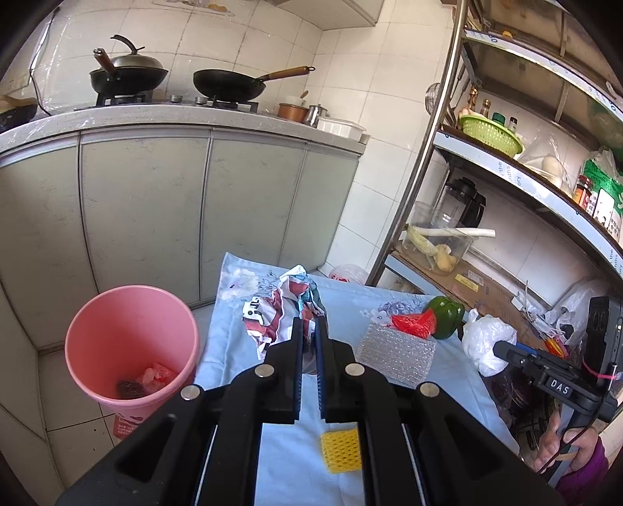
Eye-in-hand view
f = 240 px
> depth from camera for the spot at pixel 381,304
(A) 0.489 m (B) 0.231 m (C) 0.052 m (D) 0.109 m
A
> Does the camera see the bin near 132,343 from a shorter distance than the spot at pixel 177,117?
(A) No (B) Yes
B
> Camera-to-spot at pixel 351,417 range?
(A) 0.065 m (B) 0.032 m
A
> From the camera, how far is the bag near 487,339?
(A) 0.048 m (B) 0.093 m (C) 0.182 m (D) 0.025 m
C
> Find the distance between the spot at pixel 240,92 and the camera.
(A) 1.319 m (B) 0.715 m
B
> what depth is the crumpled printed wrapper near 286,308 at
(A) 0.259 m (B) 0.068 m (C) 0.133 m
C
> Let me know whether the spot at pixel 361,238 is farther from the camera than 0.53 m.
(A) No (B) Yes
B
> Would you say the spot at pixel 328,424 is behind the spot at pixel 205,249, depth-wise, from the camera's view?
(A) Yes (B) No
B
